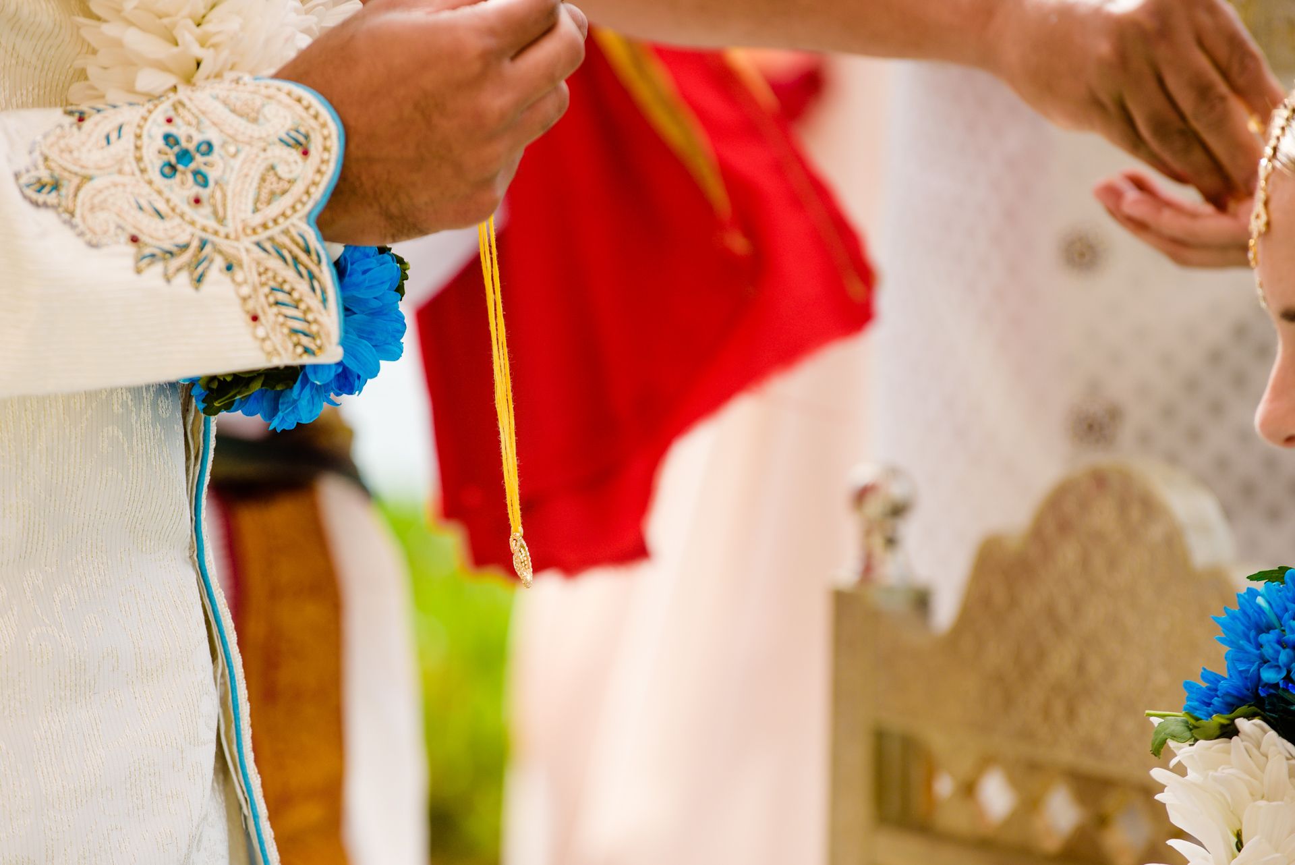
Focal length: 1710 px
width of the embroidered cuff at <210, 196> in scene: 14.9 cm
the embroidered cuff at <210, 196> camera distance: 83.3 cm
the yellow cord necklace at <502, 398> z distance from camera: 100.7 cm
